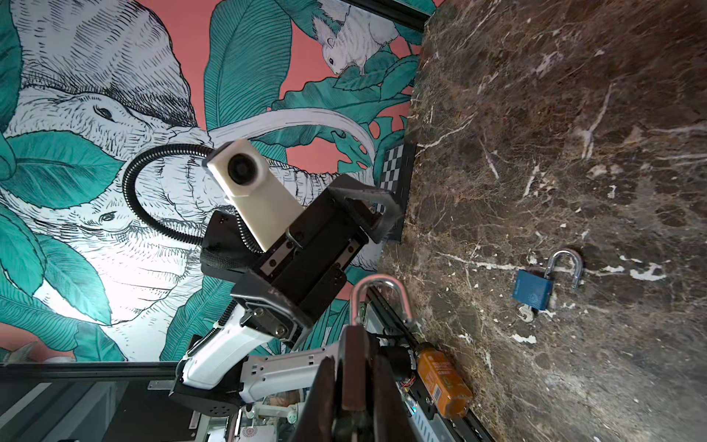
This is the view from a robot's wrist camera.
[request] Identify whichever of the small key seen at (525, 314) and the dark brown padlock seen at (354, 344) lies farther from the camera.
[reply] the small key
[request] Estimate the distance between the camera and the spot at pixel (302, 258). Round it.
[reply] around 8 inches
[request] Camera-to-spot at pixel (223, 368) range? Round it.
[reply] around 15 inches
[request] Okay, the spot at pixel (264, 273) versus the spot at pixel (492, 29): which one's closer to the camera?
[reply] the spot at pixel (264, 273)
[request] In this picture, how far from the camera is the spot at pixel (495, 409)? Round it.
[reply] around 13 inches
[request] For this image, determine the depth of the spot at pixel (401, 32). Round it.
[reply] around 28 inches
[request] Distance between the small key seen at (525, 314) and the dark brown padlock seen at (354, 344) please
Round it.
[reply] around 12 inches
